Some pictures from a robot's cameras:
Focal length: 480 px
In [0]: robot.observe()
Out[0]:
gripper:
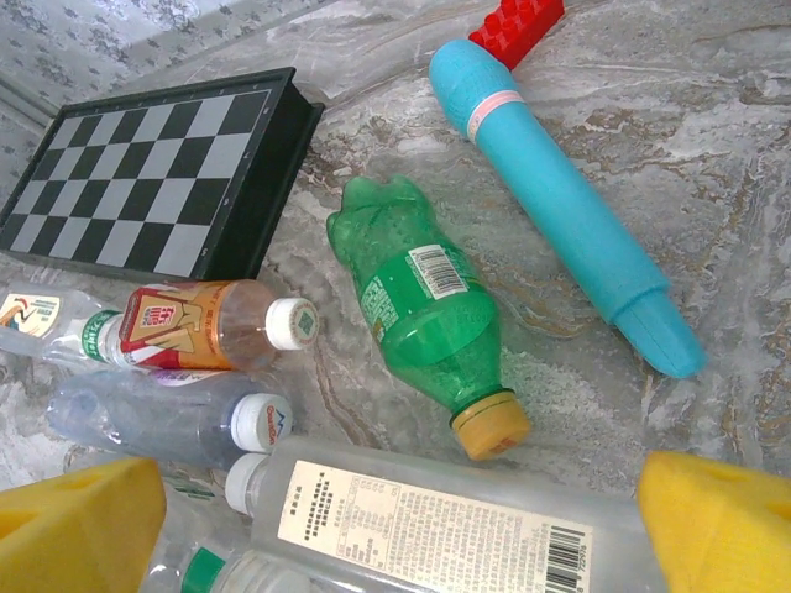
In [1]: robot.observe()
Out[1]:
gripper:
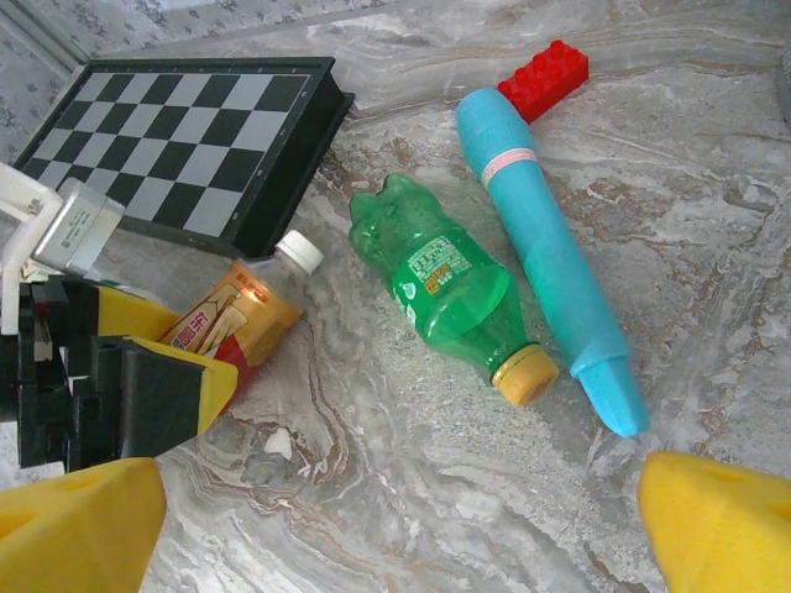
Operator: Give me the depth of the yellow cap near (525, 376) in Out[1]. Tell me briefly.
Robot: Around 9.1 in.
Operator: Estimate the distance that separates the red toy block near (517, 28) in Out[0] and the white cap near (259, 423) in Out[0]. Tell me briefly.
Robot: Just about 11.4 in.
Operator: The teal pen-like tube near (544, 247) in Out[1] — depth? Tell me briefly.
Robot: About 10.6 in from the camera.
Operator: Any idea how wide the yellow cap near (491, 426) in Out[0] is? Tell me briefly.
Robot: 1.1 in or so.
